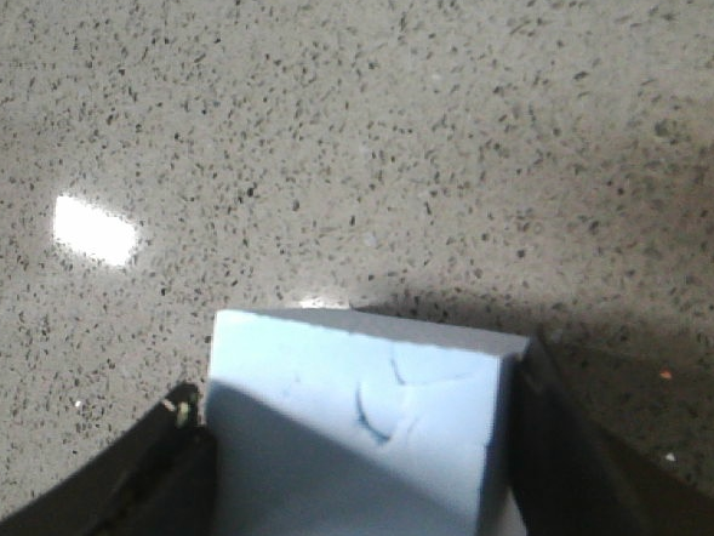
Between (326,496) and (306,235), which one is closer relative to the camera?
(326,496)

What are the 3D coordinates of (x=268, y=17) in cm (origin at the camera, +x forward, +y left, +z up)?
(19.9, 3.0, 8.3)

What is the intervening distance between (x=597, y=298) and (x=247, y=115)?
0.400 feet

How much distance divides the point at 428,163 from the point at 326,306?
5.2cm

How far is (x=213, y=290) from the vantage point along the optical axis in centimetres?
19.6

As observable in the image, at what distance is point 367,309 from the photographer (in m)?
0.176

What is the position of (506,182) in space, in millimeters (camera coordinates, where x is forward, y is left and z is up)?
(165, -41, 23)

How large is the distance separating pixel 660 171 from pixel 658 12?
0.041m

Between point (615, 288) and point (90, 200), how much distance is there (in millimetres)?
180

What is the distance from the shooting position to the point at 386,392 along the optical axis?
94mm

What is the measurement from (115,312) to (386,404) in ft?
0.484

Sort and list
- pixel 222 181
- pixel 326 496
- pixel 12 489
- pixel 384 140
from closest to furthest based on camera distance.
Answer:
1. pixel 326 496
2. pixel 384 140
3. pixel 222 181
4. pixel 12 489

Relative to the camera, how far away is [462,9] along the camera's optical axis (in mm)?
173

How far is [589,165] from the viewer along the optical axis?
15.7cm

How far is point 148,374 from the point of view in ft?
0.665

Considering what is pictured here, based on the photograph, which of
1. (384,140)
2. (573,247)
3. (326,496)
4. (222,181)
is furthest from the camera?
(222,181)

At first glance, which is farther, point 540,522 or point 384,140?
point 384,140

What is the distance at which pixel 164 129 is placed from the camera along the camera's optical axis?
211 millimetres

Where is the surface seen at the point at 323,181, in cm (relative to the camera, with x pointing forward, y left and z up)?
(18.5, 1.1, 2.7)

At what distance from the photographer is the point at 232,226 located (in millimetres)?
196

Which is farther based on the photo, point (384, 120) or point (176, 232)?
point (176, 232)

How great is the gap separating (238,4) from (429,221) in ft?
0.339

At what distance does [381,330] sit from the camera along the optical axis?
111mm
